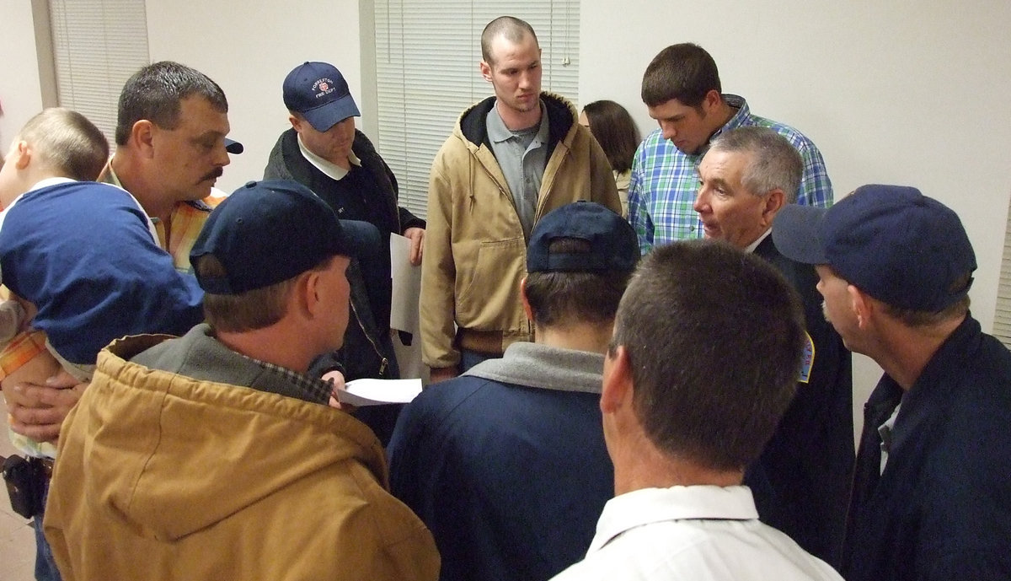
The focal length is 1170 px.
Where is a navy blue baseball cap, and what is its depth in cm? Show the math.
Position in the image: (884, 245)
Edges: (774, 218), (975, 267)
Size in pixels = √((975 - 774)² + (267 - 218)²) = 207 px
True size ≈ 30.7 cm
Depth = focal length · true size / size in pixels = 1170 · 30.7 / 207 = 173.5 cm
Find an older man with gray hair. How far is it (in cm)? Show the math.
Position in the image: (827, 369)
Edges: (742, 130), (833, 561)
Size in pixels = √((833 - 742)² + (561 - 130)²) = 441 px
True size ≈ 77.4 cm
Depth = focal length · true size / size in pixels = 1170 · 77.4 / 441 = 205.3 cm
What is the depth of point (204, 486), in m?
1.482
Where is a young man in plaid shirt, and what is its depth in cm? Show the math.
Position in the image: (687, 144)
Edges: (663, 243), (712, 56)
Size in pixels = √((712 - 663)² + (243 - 56)²) = 193 px
True size ≈ 44.1 cm
Depth = focal length · true size / size in pixels = 1170 · 44.1 / 193 = 267.3 cm
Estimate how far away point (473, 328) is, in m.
2.717
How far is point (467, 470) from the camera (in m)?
1.652
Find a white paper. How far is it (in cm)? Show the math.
Position in the image: (403, 284)
Edges: (398, 234), (406, 331)
Size in pixels = √((406 - 398)² + (331 - 234)²) = 97 px
True size ≈ 23.1 cm
Depth = focal length · true size / size in pixels = 1170 · 23.1 / 97 = 278.6 cm
